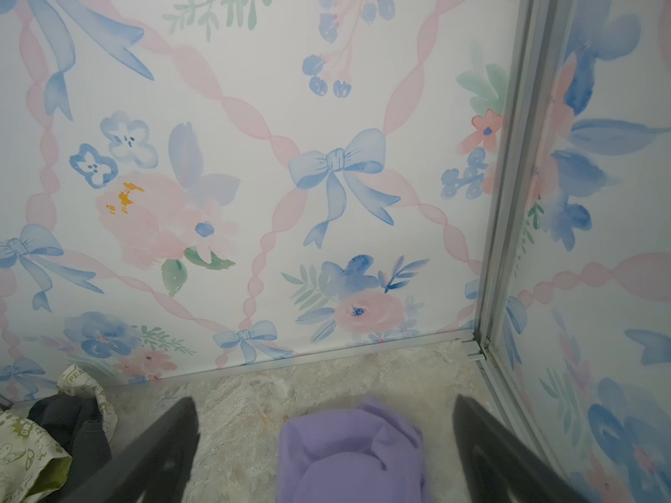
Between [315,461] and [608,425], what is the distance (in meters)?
0.37

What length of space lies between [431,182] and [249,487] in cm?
55.2

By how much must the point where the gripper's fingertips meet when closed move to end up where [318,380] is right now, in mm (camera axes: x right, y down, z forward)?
(-32, 199, 485)

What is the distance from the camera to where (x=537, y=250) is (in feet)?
1.36

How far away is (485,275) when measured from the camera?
1.746ft

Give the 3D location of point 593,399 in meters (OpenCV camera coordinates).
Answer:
(0.322, 0.173, 0.362)

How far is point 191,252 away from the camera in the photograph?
19.21 inches

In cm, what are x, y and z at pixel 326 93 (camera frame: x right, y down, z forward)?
(-1.2, -19.0, 36.2)

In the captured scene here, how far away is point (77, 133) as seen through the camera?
1.223 ft

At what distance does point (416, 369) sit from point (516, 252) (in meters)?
0.27

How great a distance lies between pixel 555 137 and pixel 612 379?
26.9cm

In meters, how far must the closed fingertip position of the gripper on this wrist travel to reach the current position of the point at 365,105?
0.36

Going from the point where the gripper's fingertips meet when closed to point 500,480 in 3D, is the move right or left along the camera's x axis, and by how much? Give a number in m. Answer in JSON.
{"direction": "right", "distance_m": 0.046}

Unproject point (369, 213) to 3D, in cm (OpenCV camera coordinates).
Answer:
(5.3, -5.8, 46.2)

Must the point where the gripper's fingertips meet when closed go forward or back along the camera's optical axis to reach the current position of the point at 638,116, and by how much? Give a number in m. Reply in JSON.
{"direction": "forward", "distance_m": 0.157}

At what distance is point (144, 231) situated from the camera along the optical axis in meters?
0.46

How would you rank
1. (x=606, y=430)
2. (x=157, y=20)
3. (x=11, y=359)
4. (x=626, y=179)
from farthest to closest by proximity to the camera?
(x=11, y=359) > (x=606, y=430) > (x=157, y=20) > (x=626, y=179)

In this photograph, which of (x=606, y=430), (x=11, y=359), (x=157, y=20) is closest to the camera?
(x=157, y=20)

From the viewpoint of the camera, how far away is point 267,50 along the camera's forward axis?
333 mm

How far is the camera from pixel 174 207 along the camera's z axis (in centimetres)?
44.0

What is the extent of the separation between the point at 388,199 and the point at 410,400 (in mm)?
345

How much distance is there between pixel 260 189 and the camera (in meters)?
0.43

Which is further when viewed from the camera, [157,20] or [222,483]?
[222,483]

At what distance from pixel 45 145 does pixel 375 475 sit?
2.038 ft

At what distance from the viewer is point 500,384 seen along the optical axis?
1.755 feet

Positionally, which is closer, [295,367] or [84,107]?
[84,107]

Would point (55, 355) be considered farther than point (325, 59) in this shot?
Yes
